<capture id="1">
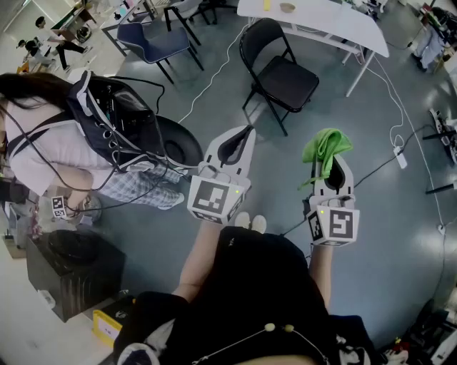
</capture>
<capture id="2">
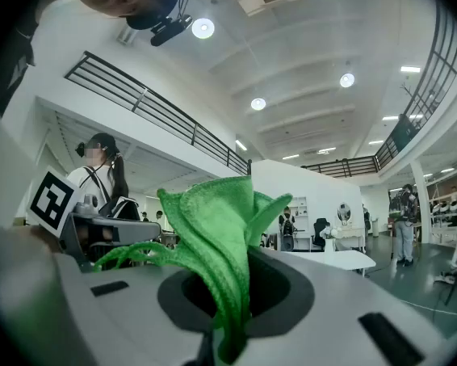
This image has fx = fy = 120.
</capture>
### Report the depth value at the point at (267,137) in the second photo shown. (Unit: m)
6.64

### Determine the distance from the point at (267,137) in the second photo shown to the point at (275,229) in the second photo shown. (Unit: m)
5.23

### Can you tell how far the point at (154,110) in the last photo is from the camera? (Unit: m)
2.20

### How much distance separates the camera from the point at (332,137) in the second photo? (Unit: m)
5.36

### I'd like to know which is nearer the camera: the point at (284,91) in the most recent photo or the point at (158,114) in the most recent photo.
point at (158,114) in the most recent photo

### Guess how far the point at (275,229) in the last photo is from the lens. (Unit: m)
3.59

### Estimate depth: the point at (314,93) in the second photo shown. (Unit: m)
3.61

